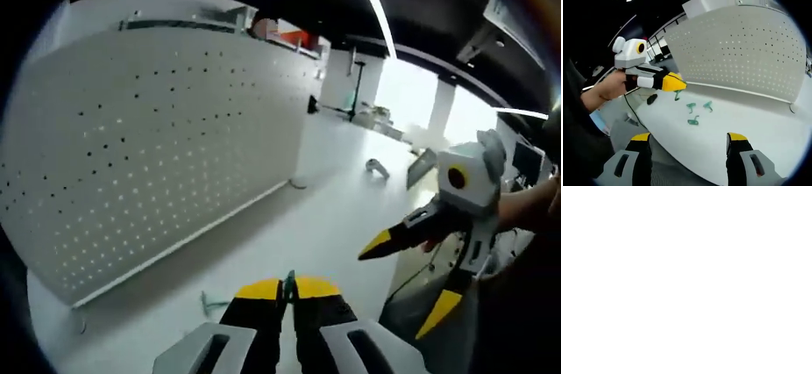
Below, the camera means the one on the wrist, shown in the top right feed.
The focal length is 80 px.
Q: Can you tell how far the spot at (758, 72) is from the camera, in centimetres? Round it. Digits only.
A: 23
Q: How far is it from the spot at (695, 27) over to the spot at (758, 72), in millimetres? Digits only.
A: 313
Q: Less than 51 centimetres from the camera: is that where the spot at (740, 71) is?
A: yes
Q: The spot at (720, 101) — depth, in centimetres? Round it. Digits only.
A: 34
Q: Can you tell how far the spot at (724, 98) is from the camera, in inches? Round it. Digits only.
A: 14
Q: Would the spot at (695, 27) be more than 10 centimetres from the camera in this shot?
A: yes
